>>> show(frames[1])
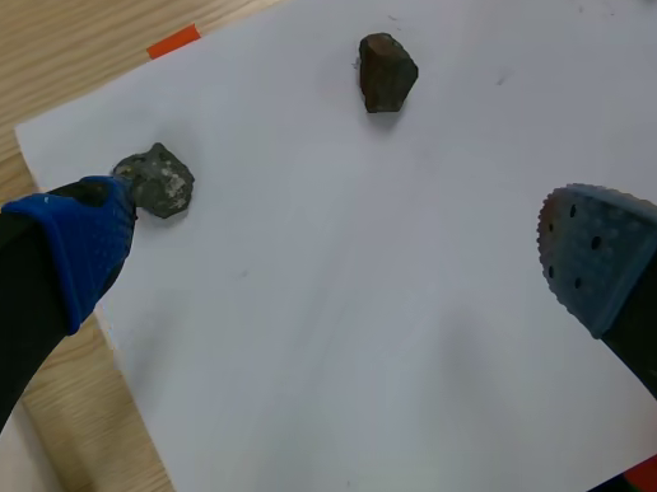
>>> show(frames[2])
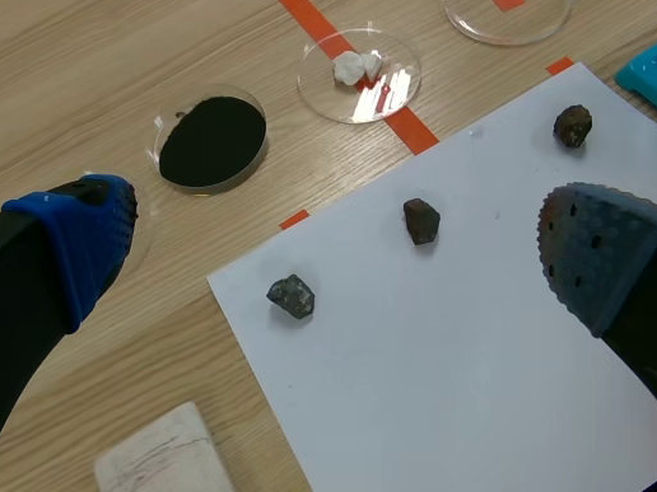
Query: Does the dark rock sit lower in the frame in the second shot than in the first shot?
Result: yes
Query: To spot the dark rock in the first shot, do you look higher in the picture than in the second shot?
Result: yes
